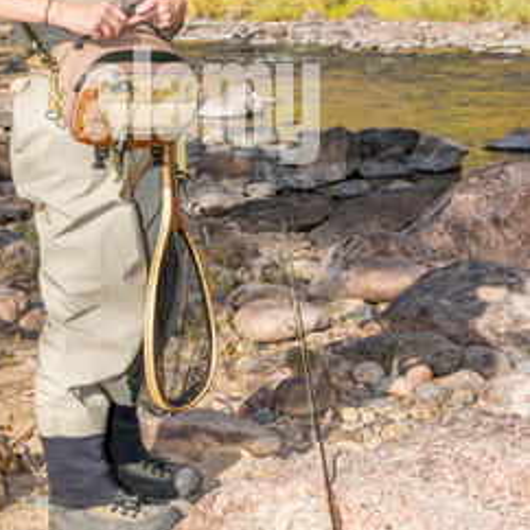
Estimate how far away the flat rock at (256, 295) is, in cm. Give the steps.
Edge pixels: (230, 300), (288, 288)
True size ≈ 27.5 cm
Apparent size = √((288 - 230)² + (300 - 288)²) = 59 px
Focal length ≈ 1010 px
Depth = focal length × true size / apparent size = 1010 × 27.5 / 59 = 470.8 cm
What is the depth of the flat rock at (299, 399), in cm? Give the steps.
Edge pixels: (273, 395), (337, 395)
True size ≈ 21.0 cm
Apparent size = 337 - 273 = 64 px
Depth = focal length × true size / apparent size = 1010 × 21.0 / 64 = 331.4 cm
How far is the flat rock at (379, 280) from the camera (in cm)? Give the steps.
Edge pixels: (344, 270), (427, 270)
True size ≈ 38.2 cm
Apparent size = 427 - 344 = 83 px
Depth = focal length × true size / apparent size = 1010 × 38.2 / 83 = 464.8 cm
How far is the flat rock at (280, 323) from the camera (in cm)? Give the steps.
Edge pixels: (233, 323), (328, 318)
True size ≈ 40.0 cm
Apparent size = √((328 - 233)² + (323 - 318)²) = 95 px
Depth = focal length × true size / apparent size = 1010 × 40.0 / 95 = 425.3 cm
